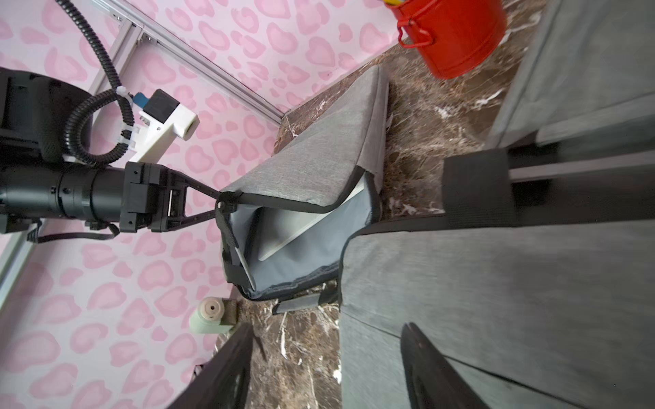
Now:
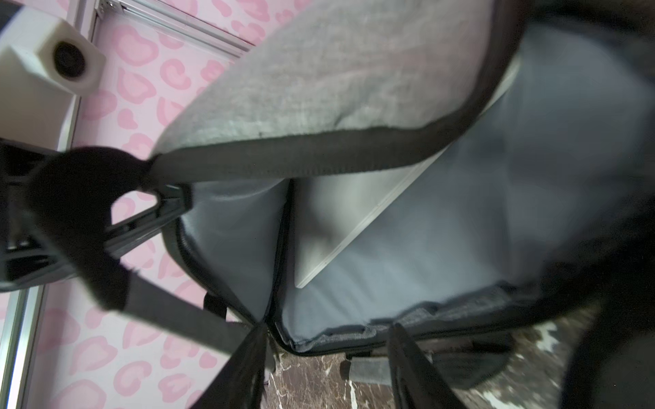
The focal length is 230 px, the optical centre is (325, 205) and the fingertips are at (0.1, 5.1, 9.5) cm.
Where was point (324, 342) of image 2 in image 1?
[269, 292]
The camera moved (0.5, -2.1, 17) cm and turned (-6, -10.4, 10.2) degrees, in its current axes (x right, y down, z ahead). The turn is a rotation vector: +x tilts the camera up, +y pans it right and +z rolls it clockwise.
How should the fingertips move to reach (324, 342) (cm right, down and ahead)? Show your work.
Match in image 1: (269, 292)
Lens distortion: small
Corrected for the turn = (269, 292) rotated by (6, 10.4, -10.2) degrees = (326, 268)
Shift in y = 268 - 342 = -74 px
Pixels from centre = 268 - 205 = 63 px
Depth = (focal length · move down - pixels from centre · move ahead) / shift = (230 · (-2.1) - 63 · 17) / (-74) = (-483 - 1071) / (-74) = -1554 / (-74) = 21.0 cm
Right of the camera ≈ 0.0 cm
Down from the camera ≈ 11.8 cm
Offset = (right, down, depth) - fingertips = (0.0, 11.8, 21.0) - (0.1, 5.1, 9.5) = (-0.1, 6.7, 11.5) cm
Is that point where the fingertips would close? no
